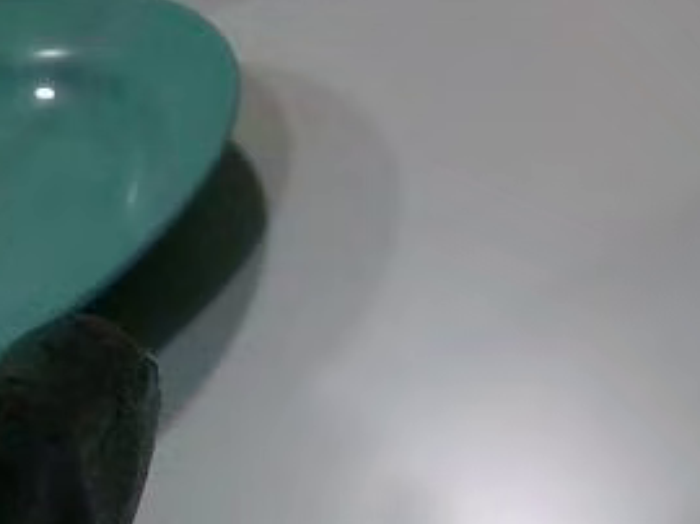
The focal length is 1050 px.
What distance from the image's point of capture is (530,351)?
0.745 ft

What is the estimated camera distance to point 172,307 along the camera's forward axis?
266mm

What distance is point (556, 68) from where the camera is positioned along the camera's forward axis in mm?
316

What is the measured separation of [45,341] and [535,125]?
223 millimetres

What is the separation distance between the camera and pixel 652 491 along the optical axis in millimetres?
191

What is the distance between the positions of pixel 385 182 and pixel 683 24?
11.1 centimetres

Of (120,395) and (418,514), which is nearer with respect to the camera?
(120,395)

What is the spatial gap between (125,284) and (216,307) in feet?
0.096

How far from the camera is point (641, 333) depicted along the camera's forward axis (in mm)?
223

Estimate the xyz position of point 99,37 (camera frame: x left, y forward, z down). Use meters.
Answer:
(0.078, 0.339, -0.070)

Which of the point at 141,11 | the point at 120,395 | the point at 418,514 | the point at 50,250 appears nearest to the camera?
the point at 120,395

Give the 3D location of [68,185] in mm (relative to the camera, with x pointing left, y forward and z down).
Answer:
(79, 306, -21)

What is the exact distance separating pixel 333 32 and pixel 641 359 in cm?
19.2

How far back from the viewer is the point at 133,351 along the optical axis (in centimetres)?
9.8

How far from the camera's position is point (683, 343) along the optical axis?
0.716 ft

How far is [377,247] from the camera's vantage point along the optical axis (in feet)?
0.878

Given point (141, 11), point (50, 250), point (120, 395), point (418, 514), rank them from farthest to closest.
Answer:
point (141, 11)
point (50, 250)
point (418, 514)
point (120, 395)

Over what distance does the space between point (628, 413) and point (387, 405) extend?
5.0cm

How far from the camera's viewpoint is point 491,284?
0.247m

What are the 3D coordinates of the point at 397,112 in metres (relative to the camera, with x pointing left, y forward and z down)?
(-0.014, 0.315, -0.044)

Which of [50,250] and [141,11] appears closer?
[50,250]

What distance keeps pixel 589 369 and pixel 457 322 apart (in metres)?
0.034

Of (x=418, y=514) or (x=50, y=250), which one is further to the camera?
(x=50, y=250)
